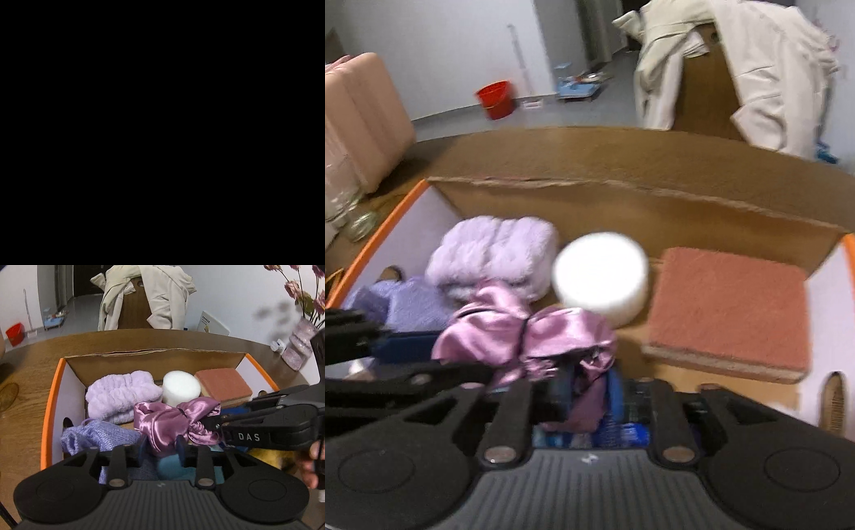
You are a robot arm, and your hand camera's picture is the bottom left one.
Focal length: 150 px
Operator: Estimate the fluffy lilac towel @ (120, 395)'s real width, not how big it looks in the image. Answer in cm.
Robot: Around 6 cm.
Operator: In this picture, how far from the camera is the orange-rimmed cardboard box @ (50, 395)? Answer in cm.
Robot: Around 13 cm.
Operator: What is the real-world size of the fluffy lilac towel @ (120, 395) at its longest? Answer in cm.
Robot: Around 10 cm.
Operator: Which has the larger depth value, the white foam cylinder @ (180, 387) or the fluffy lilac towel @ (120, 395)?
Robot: The white foam cylinder.
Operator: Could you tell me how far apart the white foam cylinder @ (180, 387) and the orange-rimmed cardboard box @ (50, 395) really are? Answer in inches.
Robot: Around 7 in.
